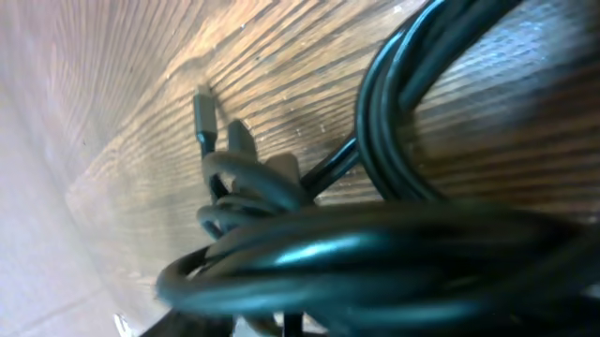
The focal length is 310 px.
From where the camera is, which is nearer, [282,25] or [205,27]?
[282,25]

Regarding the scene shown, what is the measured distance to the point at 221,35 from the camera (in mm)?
140

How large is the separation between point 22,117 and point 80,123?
0.456 m

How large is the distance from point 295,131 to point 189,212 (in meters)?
0.143

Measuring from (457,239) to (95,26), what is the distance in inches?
11.09

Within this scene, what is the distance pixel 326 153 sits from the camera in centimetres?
12.3

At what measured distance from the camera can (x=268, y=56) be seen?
12.6 cm

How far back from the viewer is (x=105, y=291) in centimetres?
68.2

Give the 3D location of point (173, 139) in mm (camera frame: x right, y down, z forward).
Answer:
(-85, -18, 209)

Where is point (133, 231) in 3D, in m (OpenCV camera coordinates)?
(-0.200, 0.079, 0.369)

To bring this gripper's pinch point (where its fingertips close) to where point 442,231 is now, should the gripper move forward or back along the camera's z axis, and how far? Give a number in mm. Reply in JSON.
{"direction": "back", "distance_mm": 33}

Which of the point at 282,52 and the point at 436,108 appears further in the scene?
the point at 282,52

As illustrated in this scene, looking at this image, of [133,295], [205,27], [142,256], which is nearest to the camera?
[205,27]

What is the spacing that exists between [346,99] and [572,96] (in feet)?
0.200

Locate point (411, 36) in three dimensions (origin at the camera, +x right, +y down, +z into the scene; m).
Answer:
(0.030, -0.034, 0.079)

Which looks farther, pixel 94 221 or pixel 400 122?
pixel 94 221

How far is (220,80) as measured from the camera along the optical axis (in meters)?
0.152

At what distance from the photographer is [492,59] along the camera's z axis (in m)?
0.076

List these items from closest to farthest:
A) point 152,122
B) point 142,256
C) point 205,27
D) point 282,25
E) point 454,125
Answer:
point 454,125, point 282,25, point 205,27, point 152,122, point 142,256

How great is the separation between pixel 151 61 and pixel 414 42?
170mm

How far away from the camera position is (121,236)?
42.1cm

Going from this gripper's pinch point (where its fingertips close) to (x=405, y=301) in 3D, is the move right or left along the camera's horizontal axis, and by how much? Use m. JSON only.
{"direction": "right", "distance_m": 0.020}

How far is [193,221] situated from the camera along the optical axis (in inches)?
9.27

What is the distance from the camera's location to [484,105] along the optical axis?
0.081 meters

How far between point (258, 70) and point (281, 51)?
0.017 m

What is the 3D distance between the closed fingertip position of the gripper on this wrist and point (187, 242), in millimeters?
192

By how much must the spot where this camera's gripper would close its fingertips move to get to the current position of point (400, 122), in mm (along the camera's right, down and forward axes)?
(33, -49, 1)
